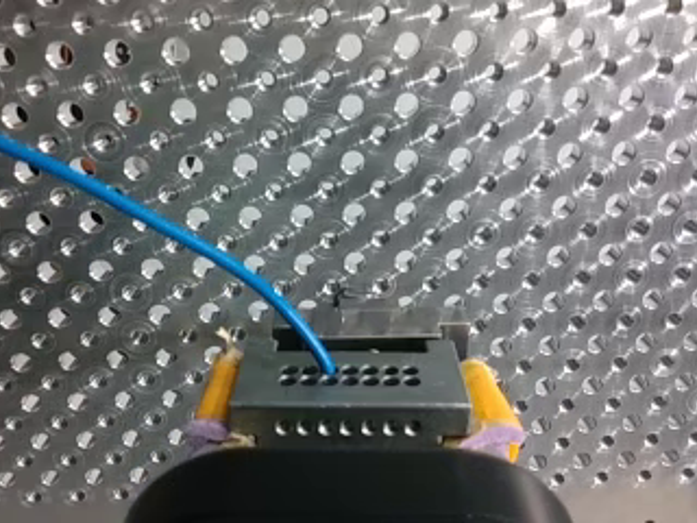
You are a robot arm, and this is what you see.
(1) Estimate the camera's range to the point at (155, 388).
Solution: 27.8 cm
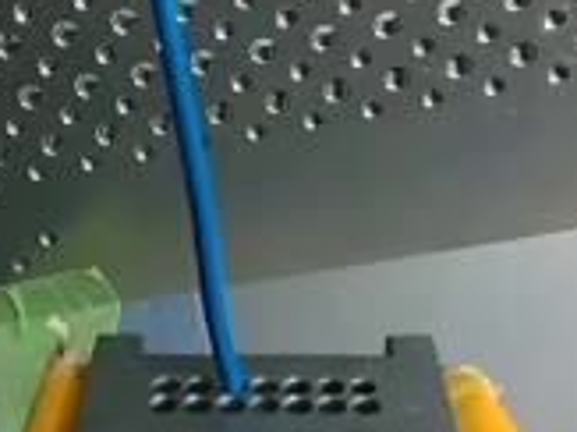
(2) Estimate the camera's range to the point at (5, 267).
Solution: 40.4 cm
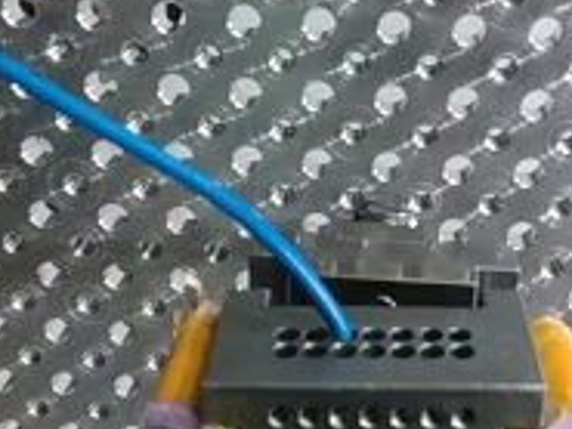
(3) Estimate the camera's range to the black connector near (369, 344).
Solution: 11.9 cm
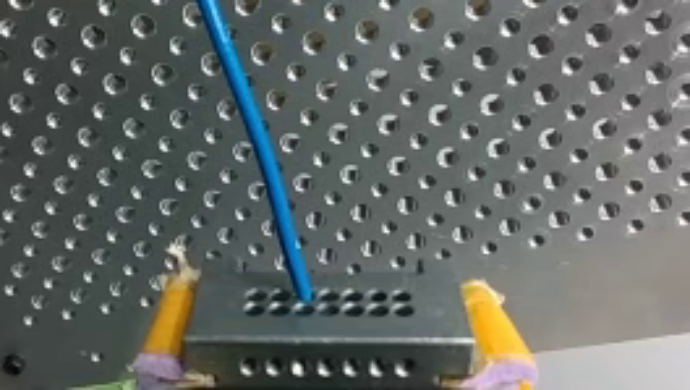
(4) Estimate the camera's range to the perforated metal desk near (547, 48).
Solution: 29.2 cm
